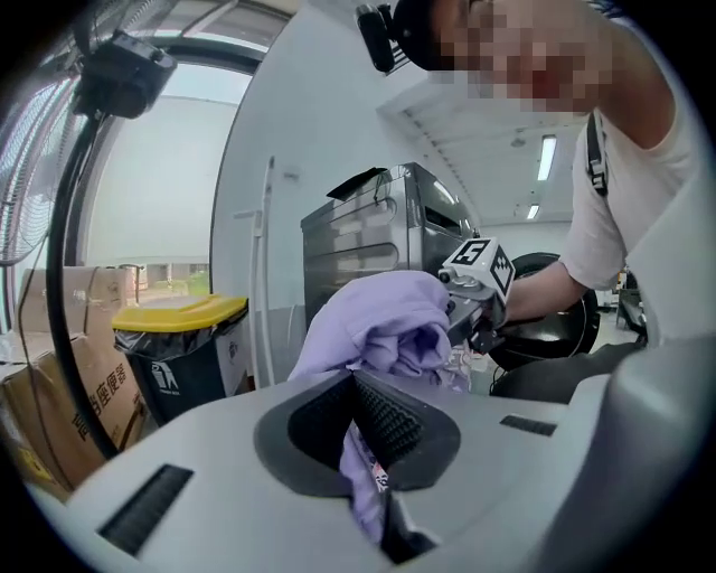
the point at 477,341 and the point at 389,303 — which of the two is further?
the point at 477,341

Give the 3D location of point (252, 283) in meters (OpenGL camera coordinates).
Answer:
(-0.277, 0.011, -0.410)

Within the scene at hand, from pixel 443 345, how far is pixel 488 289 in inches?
4.55

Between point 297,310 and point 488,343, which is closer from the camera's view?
point 488,343

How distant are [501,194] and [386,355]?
516.2 cm

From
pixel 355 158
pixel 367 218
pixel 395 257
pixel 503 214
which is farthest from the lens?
pixel 503 214

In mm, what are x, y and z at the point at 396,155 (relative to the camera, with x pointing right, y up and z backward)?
(433, 1421, -1512)

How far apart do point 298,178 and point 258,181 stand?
228 mm

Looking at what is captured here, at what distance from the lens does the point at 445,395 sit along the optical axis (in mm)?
68

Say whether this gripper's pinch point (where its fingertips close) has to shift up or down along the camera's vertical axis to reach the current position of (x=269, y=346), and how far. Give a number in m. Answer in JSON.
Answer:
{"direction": "down", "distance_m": 0.103}

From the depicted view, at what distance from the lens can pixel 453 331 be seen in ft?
0.542

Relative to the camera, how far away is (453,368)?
0.163m

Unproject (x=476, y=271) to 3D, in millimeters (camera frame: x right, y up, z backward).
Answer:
(147, 20, -181)

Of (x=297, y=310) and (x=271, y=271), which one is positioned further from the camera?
(x=271, y=271)

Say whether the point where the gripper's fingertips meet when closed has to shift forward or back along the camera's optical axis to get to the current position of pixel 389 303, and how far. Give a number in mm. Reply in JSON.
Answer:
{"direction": "forward", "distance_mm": 21}

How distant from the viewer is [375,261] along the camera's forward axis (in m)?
0.351

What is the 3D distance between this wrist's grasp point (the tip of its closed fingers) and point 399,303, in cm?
5.3

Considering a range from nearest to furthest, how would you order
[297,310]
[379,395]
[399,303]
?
1. [379,395]
2. [399,303]
3. [297,310]

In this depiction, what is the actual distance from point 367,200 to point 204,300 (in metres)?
0.545

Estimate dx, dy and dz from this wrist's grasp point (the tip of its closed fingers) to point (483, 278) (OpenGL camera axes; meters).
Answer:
(0.147, 0.065, -0.066)

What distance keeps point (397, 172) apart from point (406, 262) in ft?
0.589

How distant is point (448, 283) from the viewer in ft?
0.731

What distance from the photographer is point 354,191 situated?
38.4 centimetres

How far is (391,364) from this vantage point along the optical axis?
11.4cm

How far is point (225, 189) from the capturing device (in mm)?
592

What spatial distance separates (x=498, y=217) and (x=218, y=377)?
6796mm

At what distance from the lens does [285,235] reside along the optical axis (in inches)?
32.20
